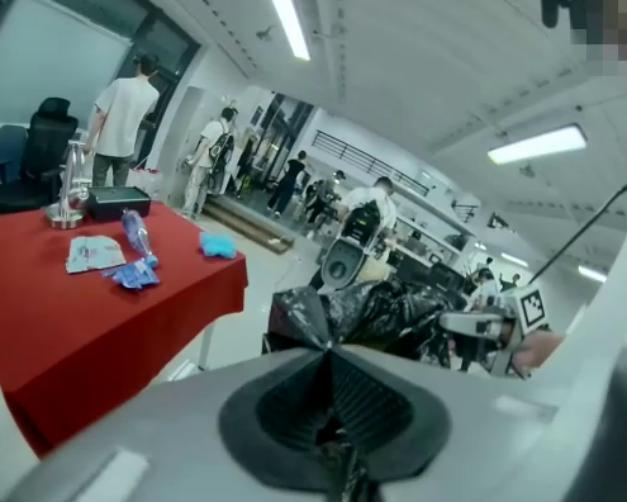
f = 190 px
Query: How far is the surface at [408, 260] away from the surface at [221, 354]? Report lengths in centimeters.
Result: About 264.9 cm, straight-line.
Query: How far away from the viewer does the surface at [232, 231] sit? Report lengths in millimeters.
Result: The depth is 3042 mm.
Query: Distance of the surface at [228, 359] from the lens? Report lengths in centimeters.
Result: 109.1 cm, roughly.
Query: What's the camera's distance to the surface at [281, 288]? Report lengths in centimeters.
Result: Estimated at 218.7 cm.
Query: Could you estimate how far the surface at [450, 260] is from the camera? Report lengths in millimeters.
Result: About 3214 mm from the camera.
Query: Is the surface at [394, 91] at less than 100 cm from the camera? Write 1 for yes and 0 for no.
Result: 0
